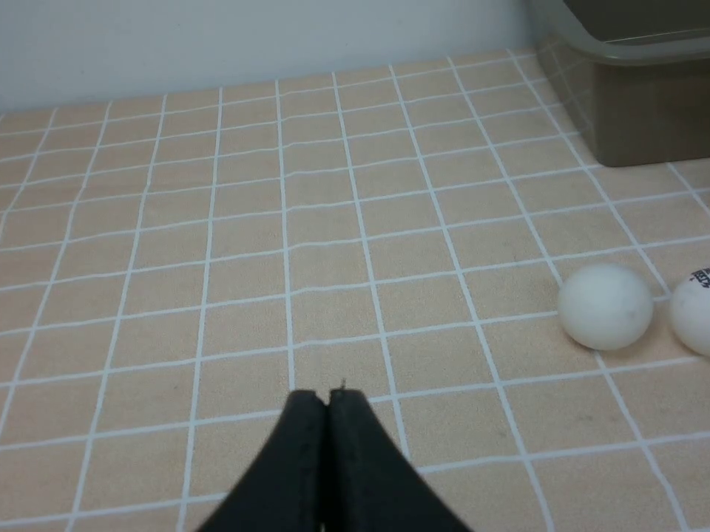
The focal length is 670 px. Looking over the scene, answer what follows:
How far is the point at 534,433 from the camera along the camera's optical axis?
0.957 ft

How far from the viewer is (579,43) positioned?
1.201 feet

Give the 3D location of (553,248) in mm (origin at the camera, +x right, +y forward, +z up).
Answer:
(110, 380, 10)

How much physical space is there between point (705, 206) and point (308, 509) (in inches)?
15.06

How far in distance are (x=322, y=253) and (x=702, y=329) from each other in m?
0.196

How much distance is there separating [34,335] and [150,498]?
0.133 meters

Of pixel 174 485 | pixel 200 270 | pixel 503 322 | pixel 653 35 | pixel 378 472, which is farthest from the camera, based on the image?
pixel 653 35

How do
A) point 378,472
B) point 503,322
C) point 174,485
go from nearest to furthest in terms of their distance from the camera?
point 378,472, point 174,485, point 503,322

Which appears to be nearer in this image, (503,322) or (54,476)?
(54,476)

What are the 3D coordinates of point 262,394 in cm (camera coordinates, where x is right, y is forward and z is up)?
(-4.4, 31.7, -6.2)

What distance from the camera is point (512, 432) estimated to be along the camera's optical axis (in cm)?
29.2

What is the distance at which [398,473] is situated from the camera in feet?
0.286

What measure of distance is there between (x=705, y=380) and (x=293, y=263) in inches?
8.40

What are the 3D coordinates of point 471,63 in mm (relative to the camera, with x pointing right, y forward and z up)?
(95, 557, 166)

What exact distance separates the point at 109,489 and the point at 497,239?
0.796ft

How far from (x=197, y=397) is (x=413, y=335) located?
11.1cm

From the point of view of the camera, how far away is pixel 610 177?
0.423m

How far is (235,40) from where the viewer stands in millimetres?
548

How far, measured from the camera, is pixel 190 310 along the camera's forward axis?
364 mm

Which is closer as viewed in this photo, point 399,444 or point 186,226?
point 399,444

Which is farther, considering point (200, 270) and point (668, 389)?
point (200, 270)

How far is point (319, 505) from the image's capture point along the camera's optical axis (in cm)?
8.3

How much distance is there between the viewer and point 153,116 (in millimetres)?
539
